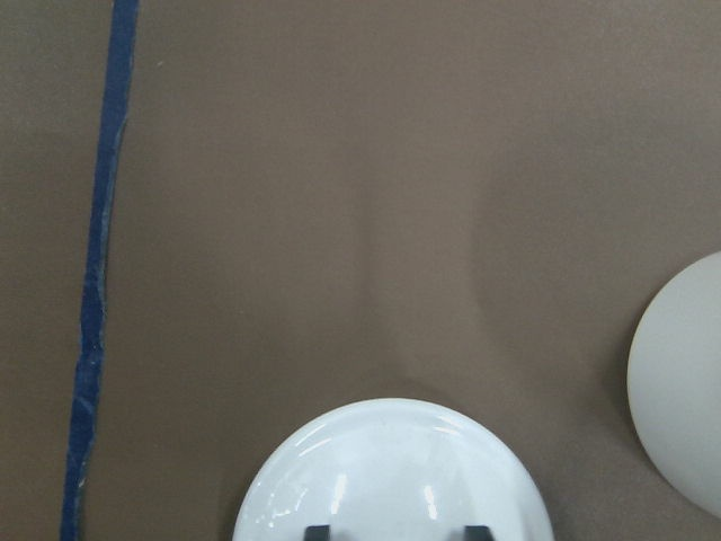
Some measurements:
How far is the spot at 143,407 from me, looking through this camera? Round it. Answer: Depth: 19 centimetres.
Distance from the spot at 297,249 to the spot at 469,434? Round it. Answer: Around 9 centimetres, point to point.
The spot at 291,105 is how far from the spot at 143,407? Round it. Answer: My estimate is 12 centimetres.
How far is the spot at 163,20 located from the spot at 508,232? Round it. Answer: Close to 15 centimetres.
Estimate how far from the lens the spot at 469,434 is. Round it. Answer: 18 centimetres from the camera.
